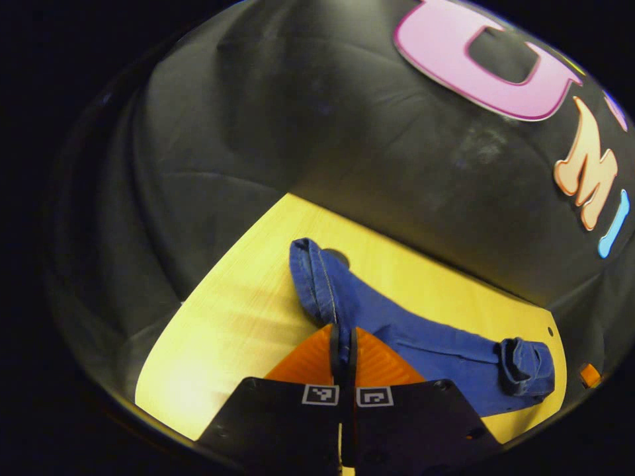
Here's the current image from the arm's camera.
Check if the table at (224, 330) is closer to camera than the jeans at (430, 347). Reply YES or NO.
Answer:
YES
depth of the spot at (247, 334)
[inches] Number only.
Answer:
7.4
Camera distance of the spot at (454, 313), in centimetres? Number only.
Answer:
29.5
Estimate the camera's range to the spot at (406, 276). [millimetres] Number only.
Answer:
344
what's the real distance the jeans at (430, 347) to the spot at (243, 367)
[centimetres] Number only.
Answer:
23.1
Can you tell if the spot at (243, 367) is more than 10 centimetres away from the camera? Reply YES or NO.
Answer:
YES
